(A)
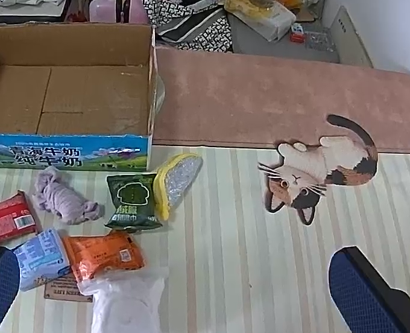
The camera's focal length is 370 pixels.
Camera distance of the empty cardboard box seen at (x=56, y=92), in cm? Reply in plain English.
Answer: I'd say 66.3 cm.
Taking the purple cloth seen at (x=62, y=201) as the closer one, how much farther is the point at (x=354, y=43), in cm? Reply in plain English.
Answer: About 64.1 cm.
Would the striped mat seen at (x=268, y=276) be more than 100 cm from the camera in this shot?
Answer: no
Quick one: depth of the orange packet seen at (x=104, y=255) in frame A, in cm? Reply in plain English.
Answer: I'd say 51.0 cm.
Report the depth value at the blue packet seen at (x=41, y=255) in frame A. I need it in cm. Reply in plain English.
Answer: About 49.2 cm from the camera.
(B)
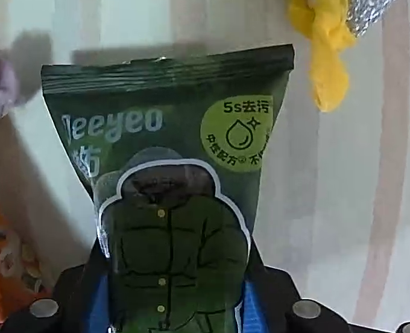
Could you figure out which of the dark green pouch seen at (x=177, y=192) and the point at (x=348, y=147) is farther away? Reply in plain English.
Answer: The farther one is the point at (x=348, y=147).
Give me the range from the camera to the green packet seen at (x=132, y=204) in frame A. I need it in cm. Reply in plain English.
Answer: Estimated at 55.4 cm.
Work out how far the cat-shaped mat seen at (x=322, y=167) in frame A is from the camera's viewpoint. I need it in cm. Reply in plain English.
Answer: The camera is 67.7 cm from the cat-shaped mat seen at (x=322, y=167) in frame A.
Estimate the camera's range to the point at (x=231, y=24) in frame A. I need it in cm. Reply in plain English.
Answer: Roughly 127.9 cm from the viewpoint.
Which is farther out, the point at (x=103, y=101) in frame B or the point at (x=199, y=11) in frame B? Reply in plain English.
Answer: The point at (x=199, y=11) in frame B is further away.
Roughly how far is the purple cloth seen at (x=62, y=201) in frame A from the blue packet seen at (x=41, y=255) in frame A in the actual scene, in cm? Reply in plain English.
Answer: Approximately 9.3 cm.
